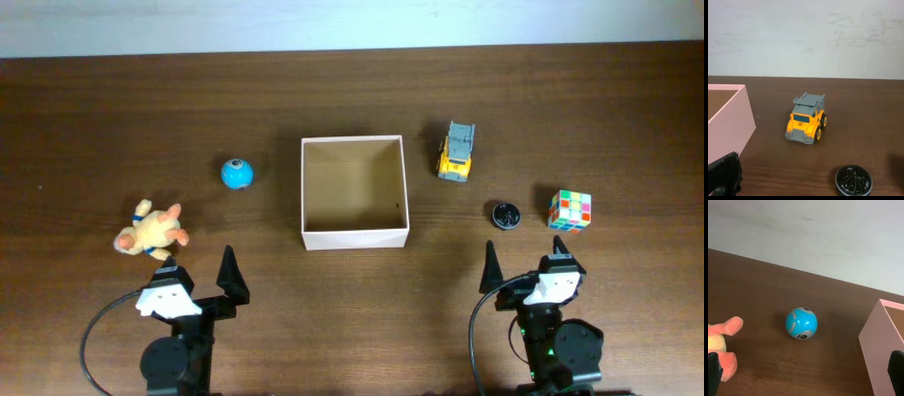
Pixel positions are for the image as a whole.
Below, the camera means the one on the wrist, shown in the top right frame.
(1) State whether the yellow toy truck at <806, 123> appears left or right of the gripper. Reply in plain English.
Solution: My answer: left.
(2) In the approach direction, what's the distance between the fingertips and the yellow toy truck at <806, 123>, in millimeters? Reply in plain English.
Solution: Around 204 millimetres to go.
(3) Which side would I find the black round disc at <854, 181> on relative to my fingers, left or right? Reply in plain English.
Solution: Confirmed: right.
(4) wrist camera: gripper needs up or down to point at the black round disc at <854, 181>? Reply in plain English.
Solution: Direction: down.
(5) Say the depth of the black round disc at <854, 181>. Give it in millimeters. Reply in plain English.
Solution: The camera is 244 millimetres from the black round disc at <854, 181>.
